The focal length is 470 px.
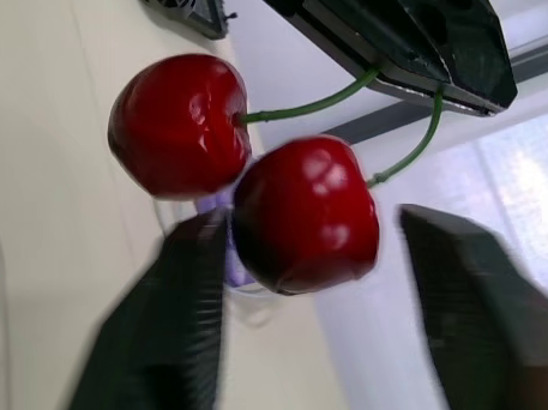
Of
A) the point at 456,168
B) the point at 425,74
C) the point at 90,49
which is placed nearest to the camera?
the point at 425,74

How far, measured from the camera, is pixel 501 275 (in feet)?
0.220

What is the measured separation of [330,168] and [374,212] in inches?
0.53

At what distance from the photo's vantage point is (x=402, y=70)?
0.084m

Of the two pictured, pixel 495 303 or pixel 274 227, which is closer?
pixel 495 303

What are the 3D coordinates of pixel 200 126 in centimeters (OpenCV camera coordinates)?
(-1.4, -1.5, 8.7)

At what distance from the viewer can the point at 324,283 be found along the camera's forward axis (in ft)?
0.312

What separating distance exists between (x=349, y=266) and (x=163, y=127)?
1.72 inches

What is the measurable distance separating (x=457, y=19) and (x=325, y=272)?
0.053 meters

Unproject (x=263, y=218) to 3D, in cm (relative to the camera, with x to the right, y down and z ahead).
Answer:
(-0.2, 0.2, 8.9)

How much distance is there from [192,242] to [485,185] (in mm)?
723

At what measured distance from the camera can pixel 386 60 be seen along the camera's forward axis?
0.276 ft

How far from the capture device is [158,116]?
0.284 ft

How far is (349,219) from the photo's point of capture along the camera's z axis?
0.087 metres

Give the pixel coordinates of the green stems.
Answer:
(312, 107)

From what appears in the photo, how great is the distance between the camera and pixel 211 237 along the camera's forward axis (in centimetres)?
9.0

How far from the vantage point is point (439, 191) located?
745mm
